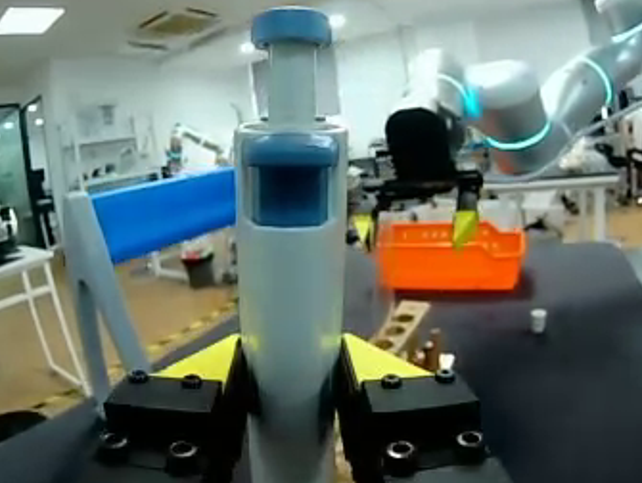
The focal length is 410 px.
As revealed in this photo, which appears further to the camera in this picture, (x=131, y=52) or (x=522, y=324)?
(x=131, y=52)

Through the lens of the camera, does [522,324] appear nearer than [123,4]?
Yes

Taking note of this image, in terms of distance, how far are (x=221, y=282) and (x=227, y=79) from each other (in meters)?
4.161

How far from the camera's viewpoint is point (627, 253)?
88.37 inches

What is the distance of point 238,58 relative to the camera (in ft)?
18.232

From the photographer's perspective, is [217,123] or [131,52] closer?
[131,52]

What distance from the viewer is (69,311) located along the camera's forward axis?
9.192ft

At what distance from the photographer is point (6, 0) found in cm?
208.5

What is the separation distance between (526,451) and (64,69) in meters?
5.258

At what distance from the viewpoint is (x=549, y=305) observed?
565 mm

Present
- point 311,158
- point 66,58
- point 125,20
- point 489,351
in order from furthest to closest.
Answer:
point 66,58 → point 125,20 → point 489,351 → point 311,158

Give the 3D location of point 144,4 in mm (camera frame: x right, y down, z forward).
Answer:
(-1639, -2186, 3077)

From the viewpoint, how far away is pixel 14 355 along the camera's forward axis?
6.748ft

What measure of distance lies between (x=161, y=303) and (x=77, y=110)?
2.826m

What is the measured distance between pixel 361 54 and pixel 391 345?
5799mm

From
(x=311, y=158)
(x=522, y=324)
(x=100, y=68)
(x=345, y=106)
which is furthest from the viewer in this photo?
(x=345, y=106)

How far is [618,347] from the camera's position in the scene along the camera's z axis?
40.4 centimetres

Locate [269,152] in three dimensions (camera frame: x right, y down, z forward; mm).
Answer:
(-10, -18, 80)

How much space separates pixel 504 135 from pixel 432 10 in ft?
16.042

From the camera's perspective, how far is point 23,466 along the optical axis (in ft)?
0.996

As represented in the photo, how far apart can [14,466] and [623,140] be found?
5.265 meters

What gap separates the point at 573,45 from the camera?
408.5 cm

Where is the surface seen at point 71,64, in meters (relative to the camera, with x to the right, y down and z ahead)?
(-3.005, -2.071, 3.900)
